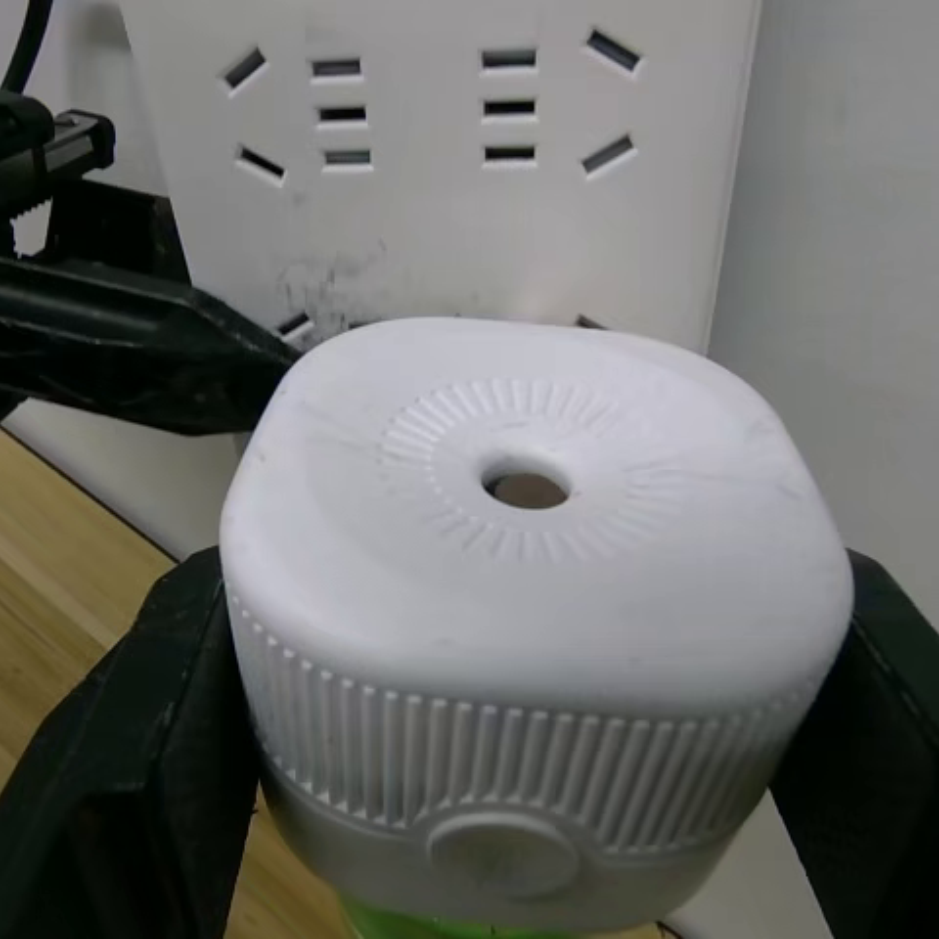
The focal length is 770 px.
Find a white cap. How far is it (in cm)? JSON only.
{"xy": [529, 715], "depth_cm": 5.9}
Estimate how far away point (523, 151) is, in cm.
10.3
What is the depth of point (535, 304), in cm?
11.4
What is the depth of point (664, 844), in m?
0.068
